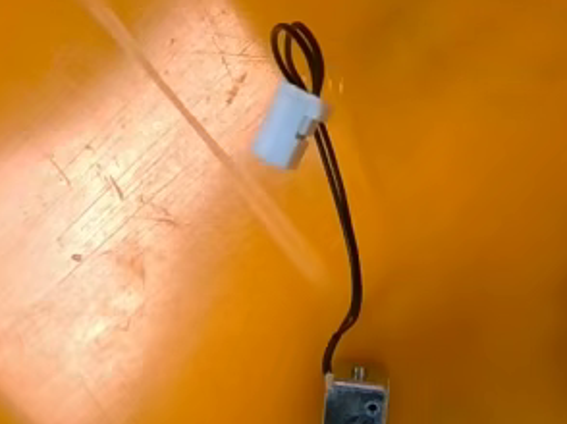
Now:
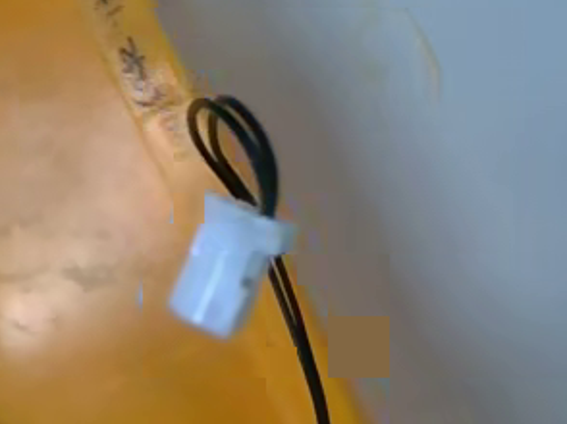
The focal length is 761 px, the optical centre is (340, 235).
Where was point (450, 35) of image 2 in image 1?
out of view
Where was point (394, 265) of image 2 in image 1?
out of view
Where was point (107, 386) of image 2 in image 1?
out of view
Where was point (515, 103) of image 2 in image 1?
out of view
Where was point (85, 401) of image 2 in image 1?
out of view
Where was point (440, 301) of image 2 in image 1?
out of view
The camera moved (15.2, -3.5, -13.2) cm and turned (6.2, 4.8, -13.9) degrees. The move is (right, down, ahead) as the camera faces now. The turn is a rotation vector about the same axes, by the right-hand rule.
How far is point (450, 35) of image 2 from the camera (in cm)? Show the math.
Match in image 1: out of view, so can't triangulate
Depth by eye ≈ 23.5 cm
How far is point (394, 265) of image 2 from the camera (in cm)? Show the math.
Match in image 1: out of view, so can't triangulate
Depth by eye ≈ 24.5 cm
